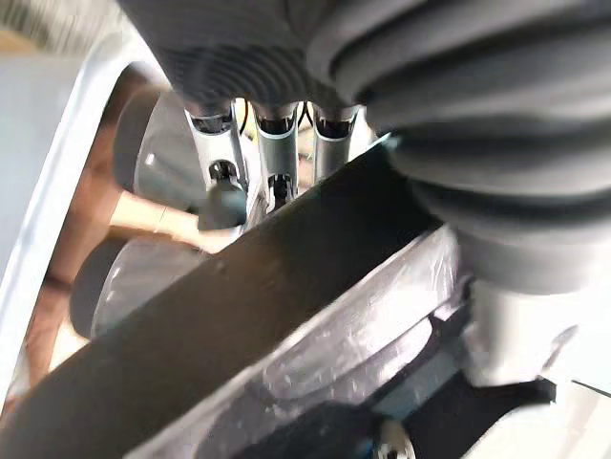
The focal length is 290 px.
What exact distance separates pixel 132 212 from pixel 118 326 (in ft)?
1.07

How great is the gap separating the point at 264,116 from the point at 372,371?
0.10 m

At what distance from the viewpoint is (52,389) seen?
6.6cm

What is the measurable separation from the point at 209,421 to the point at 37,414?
40 mm

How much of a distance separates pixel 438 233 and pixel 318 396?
5.5cm

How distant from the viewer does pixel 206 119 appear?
0.350ft

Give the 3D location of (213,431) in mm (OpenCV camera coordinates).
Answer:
(-22, 42, 64)

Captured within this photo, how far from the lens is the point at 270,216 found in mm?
81

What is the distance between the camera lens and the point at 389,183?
3.11 inches

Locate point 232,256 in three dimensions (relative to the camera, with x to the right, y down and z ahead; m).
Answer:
(-0.023, 0.005, 0.081)

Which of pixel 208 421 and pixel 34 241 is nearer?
pixel 208 421

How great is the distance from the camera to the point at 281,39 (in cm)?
6.4

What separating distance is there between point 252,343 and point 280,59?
0.07 metres

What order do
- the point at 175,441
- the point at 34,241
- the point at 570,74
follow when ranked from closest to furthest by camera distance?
the point at 570,74 < the point at 175,441 < the point at 34,241

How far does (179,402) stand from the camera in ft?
0.20

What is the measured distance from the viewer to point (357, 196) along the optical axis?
7.9 cm

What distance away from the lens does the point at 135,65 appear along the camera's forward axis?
0.30 m

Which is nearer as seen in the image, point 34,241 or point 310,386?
point 310,386

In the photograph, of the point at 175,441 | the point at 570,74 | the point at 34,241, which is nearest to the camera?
the point at 570,74

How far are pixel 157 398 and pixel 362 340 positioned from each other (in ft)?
0.17

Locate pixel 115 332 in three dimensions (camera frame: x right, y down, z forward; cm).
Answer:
(-5.3, 2.5, 7.6)

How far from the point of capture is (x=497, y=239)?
5.9 cm
